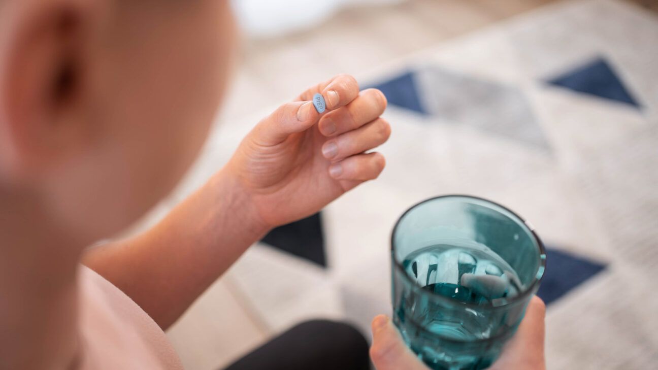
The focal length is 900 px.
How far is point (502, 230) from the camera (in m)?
0.50
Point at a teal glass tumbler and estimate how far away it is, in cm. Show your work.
Location: (462, 278)
Edges: (446, 368), (476, 198)
Size in pixels = √((476 - 446)² + (368 - 198)²) = 173 px
Actual size ≈ 9.5 cm
Distance = focal length · actual size / size in pixels = 900 · 9.5 / 173 = 49.4 cm
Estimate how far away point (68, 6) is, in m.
0.36
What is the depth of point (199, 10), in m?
0.39
